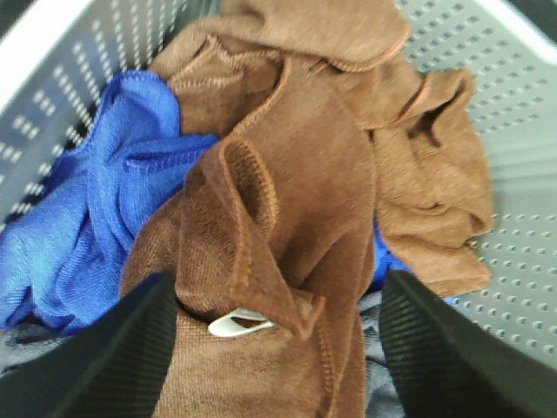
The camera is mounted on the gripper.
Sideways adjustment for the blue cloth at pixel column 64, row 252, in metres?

0.094 m to the left

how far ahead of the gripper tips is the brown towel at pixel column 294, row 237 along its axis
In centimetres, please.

8.8 cm

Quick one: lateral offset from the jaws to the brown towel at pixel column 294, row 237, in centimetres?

1.0 cm to the right

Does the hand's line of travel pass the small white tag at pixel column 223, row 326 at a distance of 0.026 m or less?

No

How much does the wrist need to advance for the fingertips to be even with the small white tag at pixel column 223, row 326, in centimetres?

3.1 cm

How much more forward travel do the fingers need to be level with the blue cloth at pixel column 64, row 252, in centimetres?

7.2 cm

